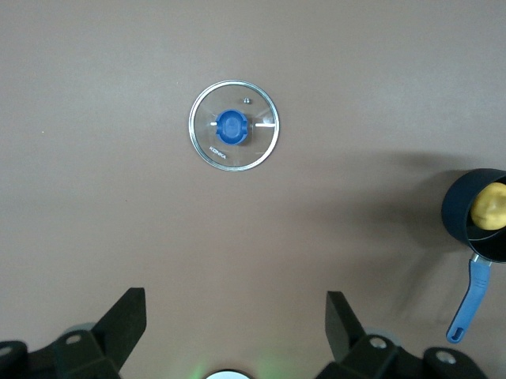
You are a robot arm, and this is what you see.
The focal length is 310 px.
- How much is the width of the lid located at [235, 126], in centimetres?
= 17
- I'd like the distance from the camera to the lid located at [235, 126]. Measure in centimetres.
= 54
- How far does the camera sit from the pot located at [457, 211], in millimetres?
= 570
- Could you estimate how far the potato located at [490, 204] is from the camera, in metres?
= 0.56
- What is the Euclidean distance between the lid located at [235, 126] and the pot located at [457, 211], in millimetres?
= 442
